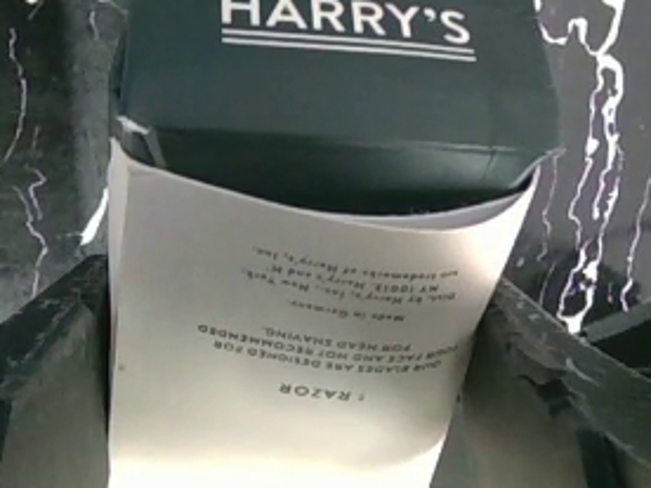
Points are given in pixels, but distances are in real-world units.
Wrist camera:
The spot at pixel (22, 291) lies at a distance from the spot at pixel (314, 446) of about 165 millimeters.
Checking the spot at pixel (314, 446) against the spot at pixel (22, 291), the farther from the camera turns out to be the spot at pixel (22, 291).
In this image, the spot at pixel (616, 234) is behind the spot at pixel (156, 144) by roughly 342 millimeters.
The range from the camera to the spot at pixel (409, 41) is 109 millimeters.
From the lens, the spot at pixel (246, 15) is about 108 millimeters away.
